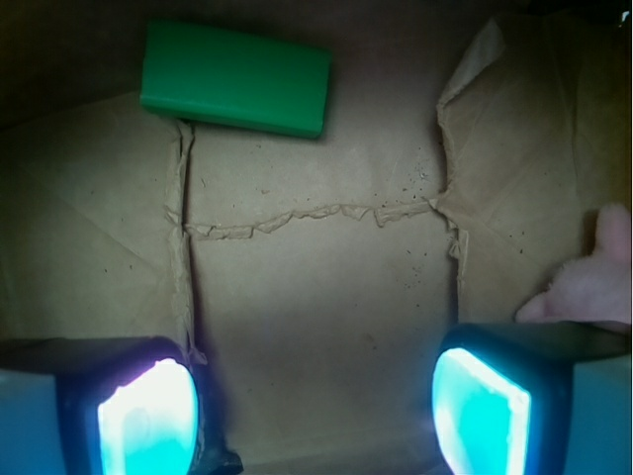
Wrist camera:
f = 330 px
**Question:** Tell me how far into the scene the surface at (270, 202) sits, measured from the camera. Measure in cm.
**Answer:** 13.5 cm.

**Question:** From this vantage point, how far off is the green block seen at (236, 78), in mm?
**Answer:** Somewhere near 116 mm.

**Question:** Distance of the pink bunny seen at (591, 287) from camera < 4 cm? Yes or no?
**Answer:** No.

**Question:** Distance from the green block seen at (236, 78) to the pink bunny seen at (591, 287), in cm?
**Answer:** roughly 14.5 cm

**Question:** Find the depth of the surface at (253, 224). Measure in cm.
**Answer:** It's about 13.5 cm away.

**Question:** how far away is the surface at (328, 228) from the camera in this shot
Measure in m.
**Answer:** I'd say 0.133 m.

